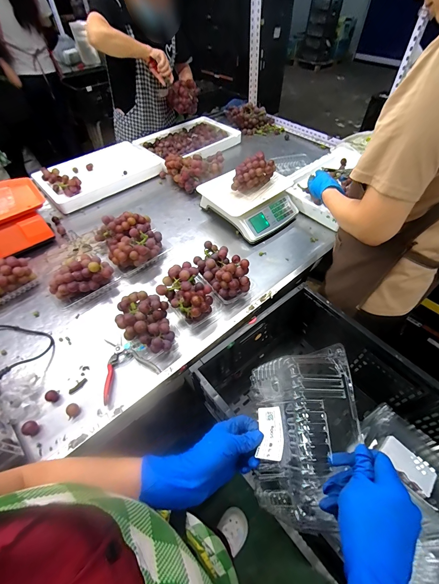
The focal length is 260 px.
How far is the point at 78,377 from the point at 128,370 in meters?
0.110

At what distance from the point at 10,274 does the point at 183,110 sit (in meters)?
0.936

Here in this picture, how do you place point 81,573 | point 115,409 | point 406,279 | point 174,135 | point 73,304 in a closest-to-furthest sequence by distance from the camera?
1. point 81,573
2. point 115,409
3. point 406,279
4. point 73,304
5. point 174,135

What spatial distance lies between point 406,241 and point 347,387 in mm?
433

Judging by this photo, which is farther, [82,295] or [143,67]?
[143,67]

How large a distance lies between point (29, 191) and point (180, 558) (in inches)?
41.82

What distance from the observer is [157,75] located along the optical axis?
3.344 ft

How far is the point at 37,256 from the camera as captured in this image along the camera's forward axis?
32.61 inches

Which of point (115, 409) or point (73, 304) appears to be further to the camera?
point (73, 304)

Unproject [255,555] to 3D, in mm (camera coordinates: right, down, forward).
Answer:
(136, 1002, 979)

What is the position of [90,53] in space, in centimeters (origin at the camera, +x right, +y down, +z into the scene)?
(-92.9, -172.7, 194.8)

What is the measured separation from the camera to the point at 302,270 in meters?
0.760

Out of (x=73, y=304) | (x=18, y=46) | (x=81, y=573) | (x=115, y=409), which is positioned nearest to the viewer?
(x=81, y=573)

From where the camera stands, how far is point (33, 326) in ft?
2.224

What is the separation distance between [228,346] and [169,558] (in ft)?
1.424

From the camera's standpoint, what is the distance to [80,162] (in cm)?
111.2

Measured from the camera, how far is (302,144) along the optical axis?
1.273m

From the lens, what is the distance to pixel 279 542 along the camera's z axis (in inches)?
39.30

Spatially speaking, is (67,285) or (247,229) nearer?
(67,285)

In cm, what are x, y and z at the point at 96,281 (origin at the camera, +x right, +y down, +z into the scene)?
(-33.0, -2.8, 70.6)

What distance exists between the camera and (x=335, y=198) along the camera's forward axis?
0.655 m

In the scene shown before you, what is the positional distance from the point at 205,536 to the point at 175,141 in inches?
54.32

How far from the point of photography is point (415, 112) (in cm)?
41.4
